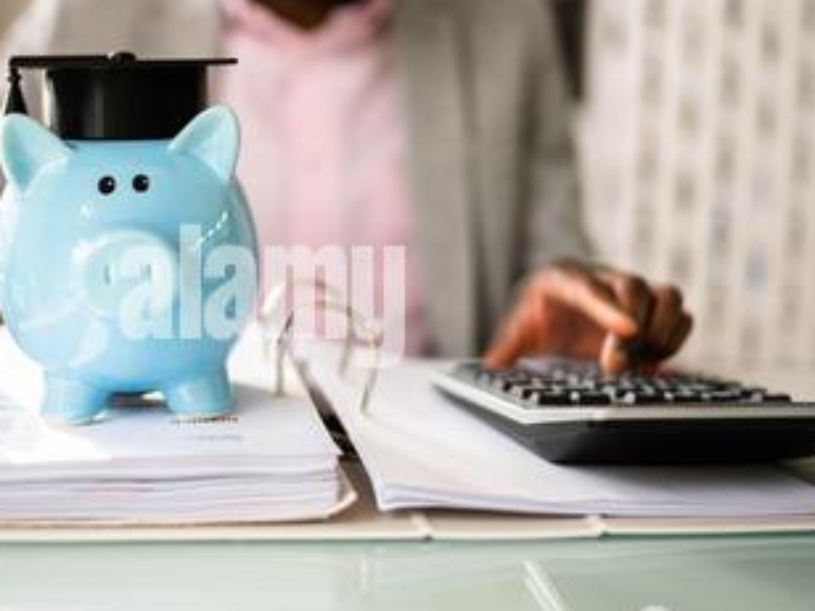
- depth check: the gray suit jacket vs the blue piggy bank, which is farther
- The gray suit jacket
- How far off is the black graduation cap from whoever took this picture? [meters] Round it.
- 0.92 m
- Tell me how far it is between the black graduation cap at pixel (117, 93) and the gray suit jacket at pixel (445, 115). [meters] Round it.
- 0.86 m
